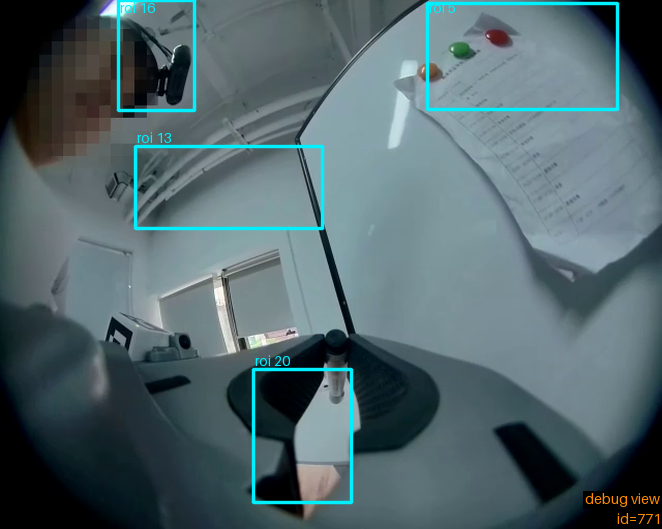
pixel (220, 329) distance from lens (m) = 1.28
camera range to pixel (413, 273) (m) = 0.18
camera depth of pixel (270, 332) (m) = 1.24
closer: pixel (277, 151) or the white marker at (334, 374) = white marker at (334, 374)
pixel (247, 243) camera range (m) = 1.26
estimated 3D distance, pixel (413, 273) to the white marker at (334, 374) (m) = 0.14
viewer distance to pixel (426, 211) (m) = 0.16
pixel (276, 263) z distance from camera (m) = 1.31
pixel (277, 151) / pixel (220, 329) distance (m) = 1.89
